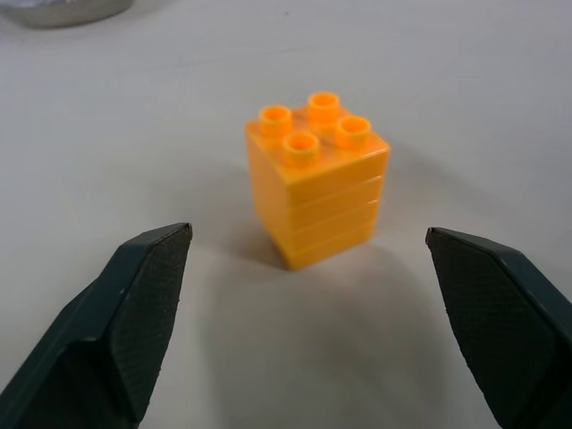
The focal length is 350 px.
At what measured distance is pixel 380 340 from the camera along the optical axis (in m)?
0.103

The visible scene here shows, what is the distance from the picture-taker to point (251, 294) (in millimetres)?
121

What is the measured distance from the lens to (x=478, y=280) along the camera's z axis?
3.02 inches

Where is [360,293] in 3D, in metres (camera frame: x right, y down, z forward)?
(0.025, 0.026, 0.118)

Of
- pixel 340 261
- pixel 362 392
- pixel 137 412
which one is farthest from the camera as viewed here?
pixel 340 261

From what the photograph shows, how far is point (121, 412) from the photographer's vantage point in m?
0.064

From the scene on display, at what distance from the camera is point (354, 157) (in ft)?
0.347

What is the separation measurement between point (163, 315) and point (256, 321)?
41 mm

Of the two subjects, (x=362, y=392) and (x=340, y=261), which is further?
(x=340, y=261)

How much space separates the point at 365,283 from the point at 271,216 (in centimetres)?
4.0

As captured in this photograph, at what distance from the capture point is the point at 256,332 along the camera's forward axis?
0.111m

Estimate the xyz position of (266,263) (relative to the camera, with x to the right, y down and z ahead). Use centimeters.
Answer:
(-0.7, 1.8, 13.0)

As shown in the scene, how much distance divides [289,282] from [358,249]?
29 millimetres

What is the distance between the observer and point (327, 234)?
0.120 m

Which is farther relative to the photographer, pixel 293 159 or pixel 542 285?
pixel 293 159

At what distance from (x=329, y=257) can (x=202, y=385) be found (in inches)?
2.37

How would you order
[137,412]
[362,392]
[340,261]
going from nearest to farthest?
[137,412]
[362,392]
[340,261]

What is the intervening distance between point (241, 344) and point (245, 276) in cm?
2.6

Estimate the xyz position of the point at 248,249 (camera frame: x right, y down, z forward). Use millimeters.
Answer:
(-14, 13, 135)

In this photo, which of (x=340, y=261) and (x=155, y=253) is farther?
(x=340, y=261)

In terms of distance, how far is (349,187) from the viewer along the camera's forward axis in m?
0.111

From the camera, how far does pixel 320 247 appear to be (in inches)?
4.86

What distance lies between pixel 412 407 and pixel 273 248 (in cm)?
7.0
